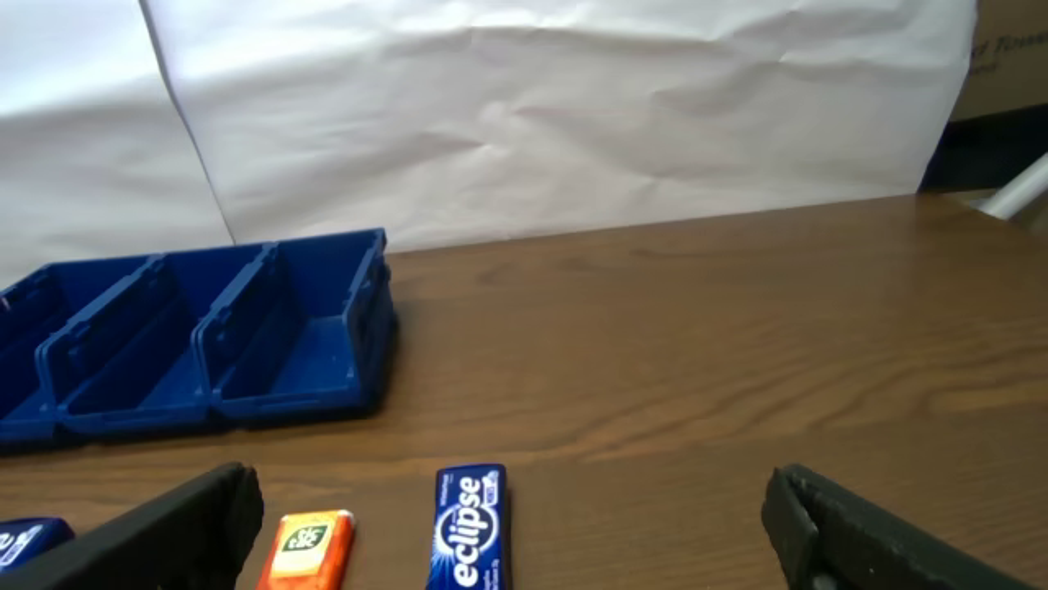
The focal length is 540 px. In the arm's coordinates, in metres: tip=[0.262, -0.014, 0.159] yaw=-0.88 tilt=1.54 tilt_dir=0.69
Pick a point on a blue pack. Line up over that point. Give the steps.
Blue pack: pixel (467, 525)
Going straight down, the gripper lands: below the picture
Error right in the picture ≈ -0.044 m
Error up in the picture ≈ 0.102 m
Picture right, in the arm's axes = (cos(yaw), sin(yaw)) = (cos(-0.88), sin(-0.88)) = (0.637, -0.771)
Picture up, in the arm's axes = (-sin(yaw), cos(yaw)) = (0.771, 0.637)
Move = error right × picture right + error up × picture up = -0.044 × (0.637, -0.771) + 0.102 × (0.771, 0.637) = (0.051, 0.099) m
Target = tip + move = (0.262, -0.014) + (0.051, 0.099) = (0.313, 0.085) m
Distance to move = √(0.051² + 0.099²) = 0.111 m
Lined up before moving (within 0.02 m)? 0.111 ≥ 0.02, so no
